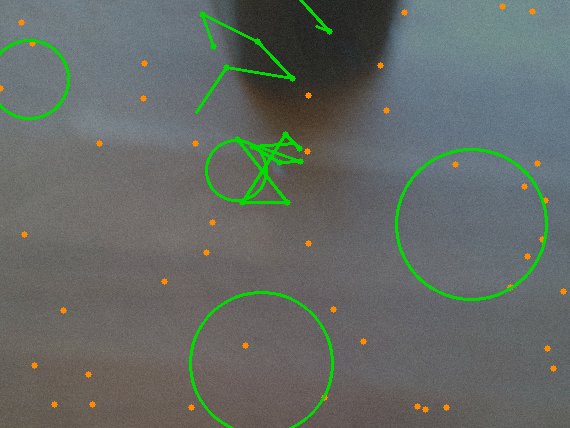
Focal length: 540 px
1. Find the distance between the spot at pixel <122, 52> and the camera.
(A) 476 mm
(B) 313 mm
(B) 313 mm
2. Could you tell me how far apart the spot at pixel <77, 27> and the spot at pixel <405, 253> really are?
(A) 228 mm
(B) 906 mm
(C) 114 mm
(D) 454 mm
(A) 228 mm
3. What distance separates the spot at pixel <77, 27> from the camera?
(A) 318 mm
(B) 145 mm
(A) 318 mm
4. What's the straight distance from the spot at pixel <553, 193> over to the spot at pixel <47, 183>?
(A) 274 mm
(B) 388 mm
(A) 274 mm
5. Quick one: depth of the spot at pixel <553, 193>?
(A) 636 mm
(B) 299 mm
(B) 299 mm
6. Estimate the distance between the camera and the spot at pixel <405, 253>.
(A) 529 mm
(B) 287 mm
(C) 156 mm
(B) 287 mm
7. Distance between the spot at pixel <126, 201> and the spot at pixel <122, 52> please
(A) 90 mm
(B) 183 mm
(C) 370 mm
(A) 90 mm
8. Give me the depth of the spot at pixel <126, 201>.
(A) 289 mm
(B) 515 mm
(A) 289 mm
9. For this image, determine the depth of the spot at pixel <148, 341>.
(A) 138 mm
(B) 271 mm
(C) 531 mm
(B) 271 mm
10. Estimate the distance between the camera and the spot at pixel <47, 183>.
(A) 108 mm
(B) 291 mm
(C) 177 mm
(B) 291 mm
